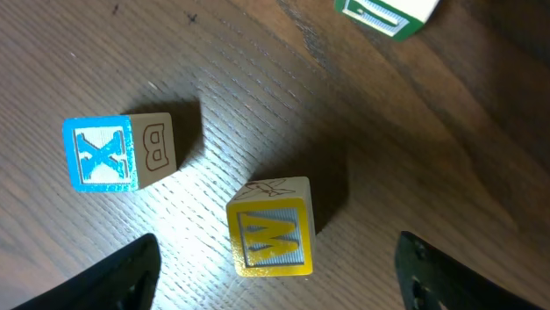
Give an estimate of the distance between the point at column 121, row 287 and the point at column 234, row 69.
A) 50 mm B) 92 mm
B)
From where this photo was taken, how far away is the point at column 121, row 287?
A) 33 mm B) 7 mm C) 72 mm D) 15 mm
C)
How far apart are the point at column 413, row 165 and the point at column 21, row 28 in real space, point to point?
A) 387 mm B) 197 mm C) 759 mm D) 101 mm
B)
Please tell me the depth of the point at column 234, row 69 as seen from the camera.
A) 275 mm B) 126 mm C) 58 mm D) 600 mm
B)
